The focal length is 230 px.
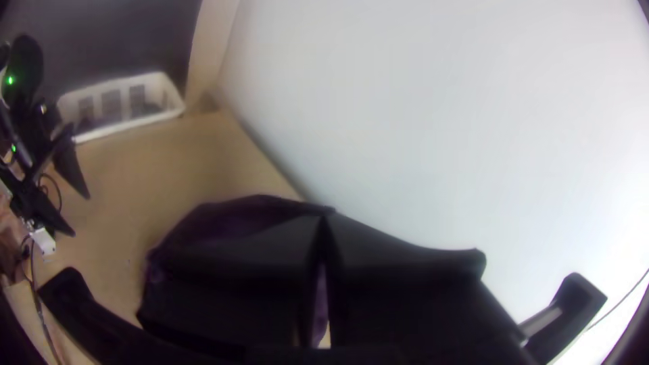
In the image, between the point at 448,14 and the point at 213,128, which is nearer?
the point at 448,14

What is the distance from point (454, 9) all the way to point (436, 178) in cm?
38.1

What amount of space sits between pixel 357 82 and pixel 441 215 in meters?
0.39

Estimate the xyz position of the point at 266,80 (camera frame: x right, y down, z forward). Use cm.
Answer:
(-20.8, -26.4, 78.0)

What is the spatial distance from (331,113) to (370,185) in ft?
0.73

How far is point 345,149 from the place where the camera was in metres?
0.63

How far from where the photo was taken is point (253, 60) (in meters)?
0.81

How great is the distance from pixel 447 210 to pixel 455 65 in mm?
326

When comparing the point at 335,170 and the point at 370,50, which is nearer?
the point at 370,50

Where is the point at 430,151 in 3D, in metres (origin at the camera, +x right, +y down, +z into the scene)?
(0.236, -0.009, 0.482)

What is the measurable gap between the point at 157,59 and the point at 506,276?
200.2 cm

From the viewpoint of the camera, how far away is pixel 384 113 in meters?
0.53

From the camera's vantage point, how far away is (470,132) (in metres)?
0.41

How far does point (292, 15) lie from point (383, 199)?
0.62m

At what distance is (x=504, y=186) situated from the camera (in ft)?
1.26

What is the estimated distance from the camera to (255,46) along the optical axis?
0.79 m

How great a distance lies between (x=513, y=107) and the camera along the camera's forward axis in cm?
34.1

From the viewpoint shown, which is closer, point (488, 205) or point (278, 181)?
point (488, 205)

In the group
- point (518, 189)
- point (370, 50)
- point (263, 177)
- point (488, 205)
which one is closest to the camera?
point (518, 189)

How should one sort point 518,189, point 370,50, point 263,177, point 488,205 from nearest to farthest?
point 518,189 < point 488,205 < point 370,50 < point 263,177

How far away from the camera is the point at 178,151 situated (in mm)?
555

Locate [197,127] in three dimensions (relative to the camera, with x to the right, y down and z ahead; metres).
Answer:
(-0.408, -0.088, 0.657)

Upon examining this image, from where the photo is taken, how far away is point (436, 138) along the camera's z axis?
18.42 inches
